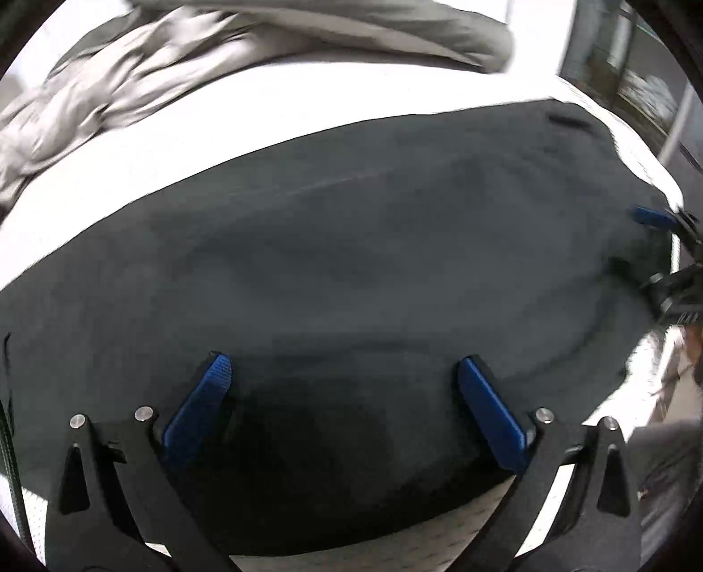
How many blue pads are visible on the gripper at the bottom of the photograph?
There are two blue pads on the gripper at the bottom of the photograph.

Is the distance from the camera to pixel (361, 148) smaller than the distance from the camera to the spot located at (351, 246)? Answer in JSON.
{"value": false}

If I'm looking through this camera, how far away is pixel (336, 314)? Answer in inches. Answer in JSON.
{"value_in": 5.2}

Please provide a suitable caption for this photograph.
A gripper reaches over dark fabric laid out on a white surface.

Compare the depth of pixel (519, 92) and pixel (423, 304); which is closer to the camera? Answer in JSON.
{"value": "pixel (423, 304)"}

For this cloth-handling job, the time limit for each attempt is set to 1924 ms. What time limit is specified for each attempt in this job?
The specified time limit for each attempt is 1924 ms.

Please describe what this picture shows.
A black gripper with blue pads is positioned over a dark piece of cloth spread on a white surface, with crumpled grey-beige fabric behind it and part of another gripper-like device at the right edge.

At what distance from the camera does the white bed located at (243, 112) appear? Answer in inches. Answer in JSON.
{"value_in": 11.8}

